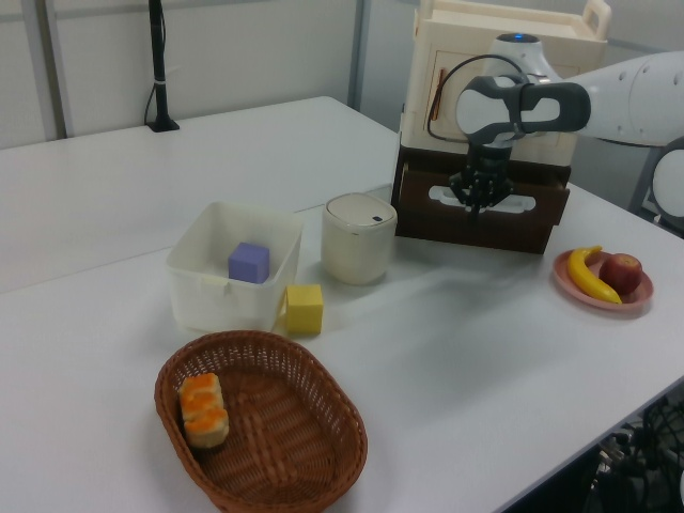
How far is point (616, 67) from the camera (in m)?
0.795
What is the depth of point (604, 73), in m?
0.801
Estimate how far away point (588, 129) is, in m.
0.821
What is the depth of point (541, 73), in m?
0.992
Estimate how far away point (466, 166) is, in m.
1.178
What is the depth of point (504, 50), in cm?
102.0
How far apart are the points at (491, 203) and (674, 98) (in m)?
0.523
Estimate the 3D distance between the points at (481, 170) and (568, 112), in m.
0.334
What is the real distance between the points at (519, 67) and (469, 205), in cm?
29.4
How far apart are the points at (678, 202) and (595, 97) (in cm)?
20.7
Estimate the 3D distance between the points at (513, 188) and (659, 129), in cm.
45.8
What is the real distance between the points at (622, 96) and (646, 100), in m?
0.037
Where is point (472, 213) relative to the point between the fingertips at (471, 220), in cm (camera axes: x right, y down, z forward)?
-0.3, -1.3, -2.4
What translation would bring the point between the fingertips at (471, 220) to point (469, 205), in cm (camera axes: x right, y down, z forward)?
-1.0, -2.7, -2.9
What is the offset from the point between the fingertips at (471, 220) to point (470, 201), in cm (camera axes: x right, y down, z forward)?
-1.0, -3.4, -4.1
